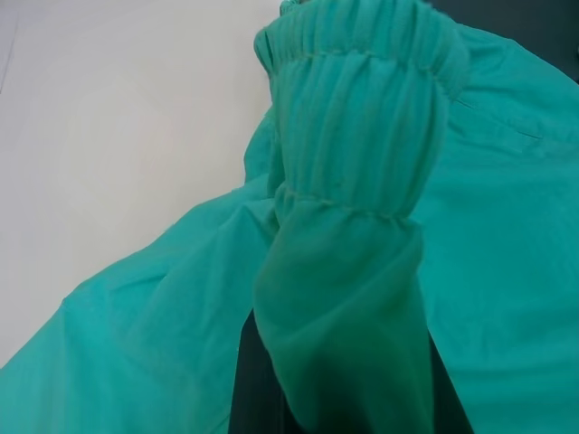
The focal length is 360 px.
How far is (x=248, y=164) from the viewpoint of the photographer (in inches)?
8.57

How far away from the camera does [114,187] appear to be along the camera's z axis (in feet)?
0.772

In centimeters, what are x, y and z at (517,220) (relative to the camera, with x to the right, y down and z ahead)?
(9.9, 0.0, 15.6)

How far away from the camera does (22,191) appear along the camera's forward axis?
0.261 meters

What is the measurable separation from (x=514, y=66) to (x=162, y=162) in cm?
21.0

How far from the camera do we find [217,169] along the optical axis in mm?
218

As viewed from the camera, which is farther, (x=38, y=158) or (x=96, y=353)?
(x=38, y=158)

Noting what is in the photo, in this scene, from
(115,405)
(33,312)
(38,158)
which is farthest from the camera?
(38,158)

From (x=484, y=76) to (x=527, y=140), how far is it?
0.133ft

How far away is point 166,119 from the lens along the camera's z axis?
0.252 meters

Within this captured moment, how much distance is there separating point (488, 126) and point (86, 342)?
0.212 meters

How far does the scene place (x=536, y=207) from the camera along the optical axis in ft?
0.513

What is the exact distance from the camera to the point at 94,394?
0.142 metres

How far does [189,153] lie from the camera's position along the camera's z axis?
0.760 feet

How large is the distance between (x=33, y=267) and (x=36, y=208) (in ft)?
0.162

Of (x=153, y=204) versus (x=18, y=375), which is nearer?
(x=18, y=375)

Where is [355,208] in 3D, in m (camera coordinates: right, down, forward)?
(0.011, -0.002, 0.061)
